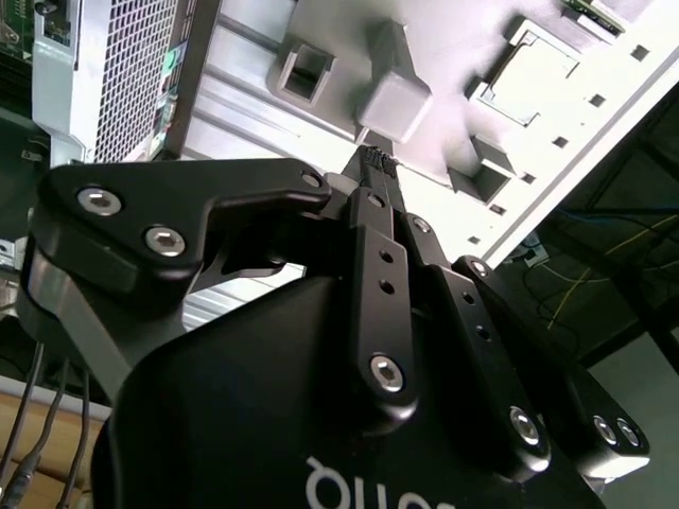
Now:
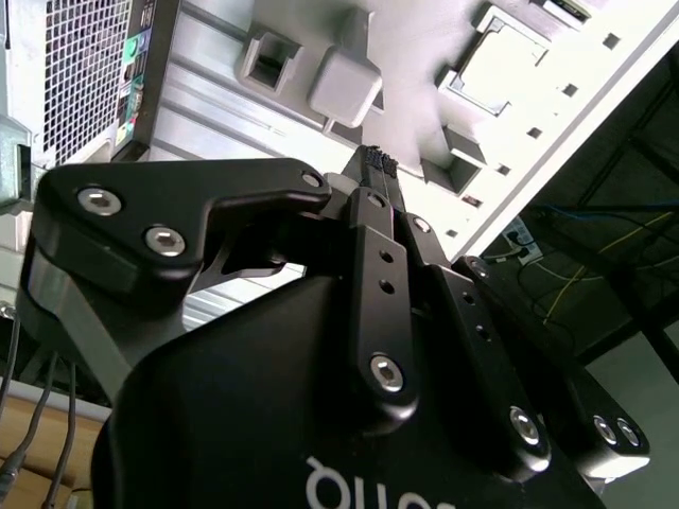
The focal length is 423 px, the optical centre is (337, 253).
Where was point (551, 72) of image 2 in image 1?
[580, 84]
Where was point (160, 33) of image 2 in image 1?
[196, 45]
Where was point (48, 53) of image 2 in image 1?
[105, 71]
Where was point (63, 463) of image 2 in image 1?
[76, 466]
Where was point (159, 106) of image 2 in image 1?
[191, 116]
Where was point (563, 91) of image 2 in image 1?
[590, 101]
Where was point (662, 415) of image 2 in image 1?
[668, 416]
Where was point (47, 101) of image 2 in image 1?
[100, 117]
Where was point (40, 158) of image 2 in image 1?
hidden
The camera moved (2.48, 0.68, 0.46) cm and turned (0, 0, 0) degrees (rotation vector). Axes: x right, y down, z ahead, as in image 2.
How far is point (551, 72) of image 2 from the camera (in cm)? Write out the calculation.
Match in image 1: (580, 84)
Lens distortion: small
Corrected for the turn = (580, 84) rotated by (0, 0, 0) degrees = (580, 84)
Shift in x = 580 − 551 = 29 px
Pixels from centre = 580 − 337 = 243 px
Depth = (focal length × move right − pixels from centre × move ahead) ÷ shift = (423 × 2.48 − 243 × 0.46) ÷ 29 = (1049.04 − 111.78) ÷ 29 = 937.26 ÷ 29 = 32.3 cm
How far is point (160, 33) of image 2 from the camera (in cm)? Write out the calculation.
Match in image 1: (196, 45)
Lens distortion: small
Corrected for the turn = (196, 45) rotated by (0, 0, 0) degrees = (196, 45)
Shift in x = 196 − 160 = 36 px
Pixels from centre = 196 − 337 = -141 px
Depth = (focal length × move right − pixels from centre × move ahead) ÷ shift = (423 × 2.48 − (-141) × 0.46) ÷ 36 = (1049.04 − (-64.86)) ÷ 36 = 1113.9 ÷ 36 = 30.9 cm
